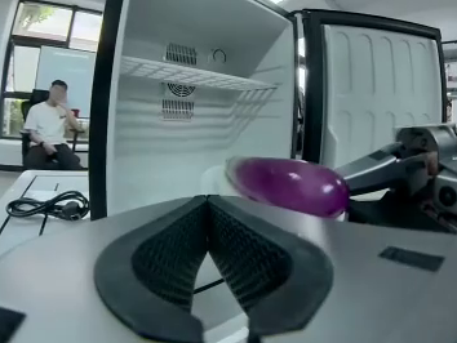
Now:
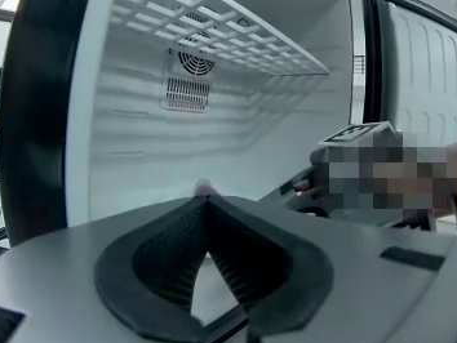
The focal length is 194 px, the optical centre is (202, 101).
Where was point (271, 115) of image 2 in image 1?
[243, 120]
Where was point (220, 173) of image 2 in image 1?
[210, 164]
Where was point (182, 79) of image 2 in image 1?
[172, 99]
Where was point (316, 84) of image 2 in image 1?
[270, 95]
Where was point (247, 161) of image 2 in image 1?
[229, 156]
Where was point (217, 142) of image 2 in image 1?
[203, 142]
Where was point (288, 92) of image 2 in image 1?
[253, 102]
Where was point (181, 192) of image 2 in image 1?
[179, 182]
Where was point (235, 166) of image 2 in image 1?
[220, 160]
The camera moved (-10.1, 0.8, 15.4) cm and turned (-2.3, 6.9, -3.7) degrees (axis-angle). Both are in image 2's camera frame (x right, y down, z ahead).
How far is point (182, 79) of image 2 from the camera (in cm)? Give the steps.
In image 1: (172, 99)
Lens distortion: small
Corrected for the turn = (172, 99) rotated by (2.3, -6.9, 3.7) degrees = (148, 88)
Shift in x = 148 - 182 = -34 px
Pixels from centre = 148 - 202 = -54 px
Depth = (focal length · move right - pixels from centre · move ahead) / shift = (194 · (-10.1) - (-54) · 15.4) / (-34) = (-1959.4 - (-831.6)) / (-34) = -1127.8 / (-34) = 33.2 cm
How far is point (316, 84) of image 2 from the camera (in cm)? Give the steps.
In image 1: (270, 95)
Lens distortion: too large to triangulate
Estimated depth ≈ 33.6 cm
